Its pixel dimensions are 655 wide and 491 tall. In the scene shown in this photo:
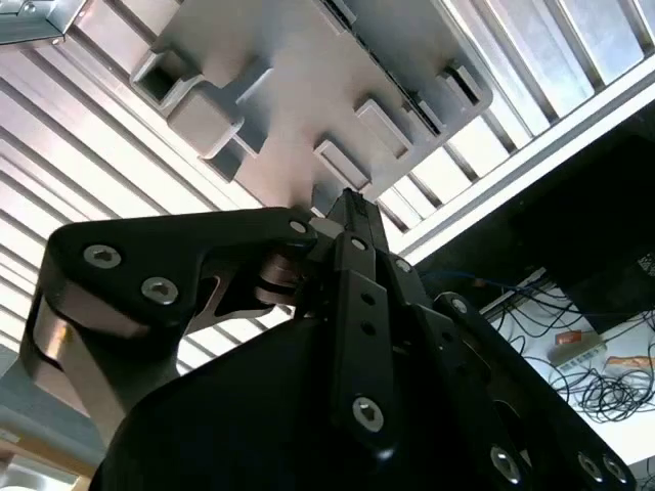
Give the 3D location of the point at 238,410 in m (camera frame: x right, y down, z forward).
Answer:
(-0.014, 0.027, 0.064)

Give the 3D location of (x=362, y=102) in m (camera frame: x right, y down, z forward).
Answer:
(0.029, -0.113, 0.327)

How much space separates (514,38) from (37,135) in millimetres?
405

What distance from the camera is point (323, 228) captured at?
13.2cm

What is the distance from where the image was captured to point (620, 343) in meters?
1.245

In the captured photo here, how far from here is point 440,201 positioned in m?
0.382

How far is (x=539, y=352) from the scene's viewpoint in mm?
1345

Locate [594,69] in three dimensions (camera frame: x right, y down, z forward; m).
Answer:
(0.213, -0.138, 0.318)

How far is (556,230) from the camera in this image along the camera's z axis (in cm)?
116.2

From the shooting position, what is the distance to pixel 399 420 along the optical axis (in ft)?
0.223

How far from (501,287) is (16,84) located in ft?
4.636

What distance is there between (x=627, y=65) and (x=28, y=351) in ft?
1.359

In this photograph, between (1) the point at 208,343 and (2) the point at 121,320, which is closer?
(2) the point at 121,320

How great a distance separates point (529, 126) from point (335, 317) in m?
0.329

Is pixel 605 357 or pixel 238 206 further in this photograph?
pixel 605 357

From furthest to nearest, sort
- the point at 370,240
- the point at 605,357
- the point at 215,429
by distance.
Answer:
the point at 605,357 > the point at 370,240 > the point at 215,429

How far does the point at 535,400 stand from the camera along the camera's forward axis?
3.62 inches

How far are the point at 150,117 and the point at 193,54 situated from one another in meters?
0.067

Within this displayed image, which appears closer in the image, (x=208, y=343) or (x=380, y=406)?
(x=380, y=406)

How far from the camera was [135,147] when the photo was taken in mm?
358

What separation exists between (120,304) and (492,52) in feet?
1.090

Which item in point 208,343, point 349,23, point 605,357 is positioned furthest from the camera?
point 605,357

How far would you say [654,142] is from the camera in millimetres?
989
